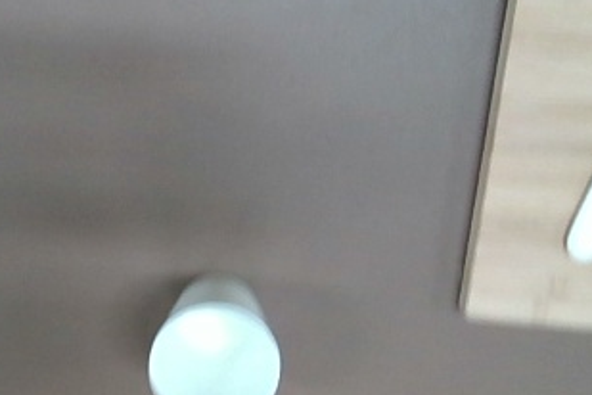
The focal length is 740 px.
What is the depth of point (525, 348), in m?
0.51
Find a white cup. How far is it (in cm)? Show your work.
Location: (215, 359)
Edges: (152, 353), (278, 353)
Apparent size = 278 - 152 = 126 px
Real size ≈ 7.4 cm
Depth = focal length × real size / apparent size = 740 × 7.4 / 126 = 43.5 cm
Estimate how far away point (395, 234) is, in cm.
49.2
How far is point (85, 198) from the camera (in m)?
0.50
